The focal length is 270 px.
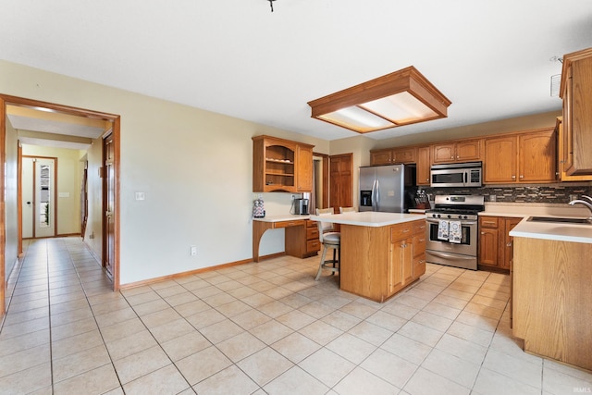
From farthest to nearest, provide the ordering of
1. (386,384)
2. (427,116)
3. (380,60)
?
(427,116)
(380,60)
(386,384)

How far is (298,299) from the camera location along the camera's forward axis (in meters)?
2.91

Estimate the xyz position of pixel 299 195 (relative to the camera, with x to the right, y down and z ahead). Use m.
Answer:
(0.07, -0.04, 5.39)

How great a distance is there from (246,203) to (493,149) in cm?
408

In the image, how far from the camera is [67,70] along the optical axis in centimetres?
268

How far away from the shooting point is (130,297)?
2.97 m

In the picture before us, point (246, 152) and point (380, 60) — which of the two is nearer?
point (380, 60)

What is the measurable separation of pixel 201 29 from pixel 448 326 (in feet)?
10.5

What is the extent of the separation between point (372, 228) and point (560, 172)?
290cm

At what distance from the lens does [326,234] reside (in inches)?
142

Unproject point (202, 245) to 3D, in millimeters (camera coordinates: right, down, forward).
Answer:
(-1379, 707, 3896)

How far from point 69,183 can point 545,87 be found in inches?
386

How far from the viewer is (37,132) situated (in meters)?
4.90

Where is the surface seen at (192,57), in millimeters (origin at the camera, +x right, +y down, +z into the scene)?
(-954, -1292, 2453)

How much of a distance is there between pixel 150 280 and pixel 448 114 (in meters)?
4.85

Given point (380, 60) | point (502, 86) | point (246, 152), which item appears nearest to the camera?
point (380, 60)

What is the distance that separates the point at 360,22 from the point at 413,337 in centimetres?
247

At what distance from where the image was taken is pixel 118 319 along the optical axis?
8.02ft

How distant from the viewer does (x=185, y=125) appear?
146 inches

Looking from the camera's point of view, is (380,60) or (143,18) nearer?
(143,18)

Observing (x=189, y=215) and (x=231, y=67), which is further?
(x=189, y=215)

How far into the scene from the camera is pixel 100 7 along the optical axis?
5.87ft

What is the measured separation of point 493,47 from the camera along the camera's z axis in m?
2.26
